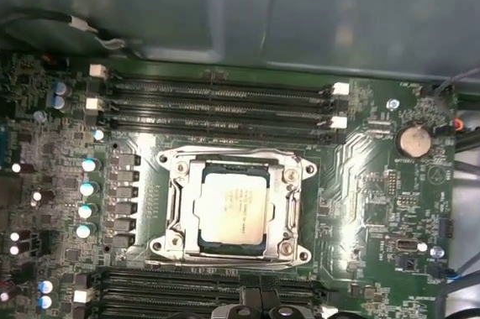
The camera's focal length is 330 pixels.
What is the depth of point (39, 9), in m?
0.160
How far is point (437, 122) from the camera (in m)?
0.222
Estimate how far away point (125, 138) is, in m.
0.218
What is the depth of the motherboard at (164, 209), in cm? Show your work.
True size ≈ 28.9 cm
Edge pixels: (2, 205), (450, 218)
Apparent size = √((450 − 2)² + (218 − 205)²) = 448 px
Distance = focal length × true size / apparent size = 330 × 28.9 / 448 = 21.3 cm
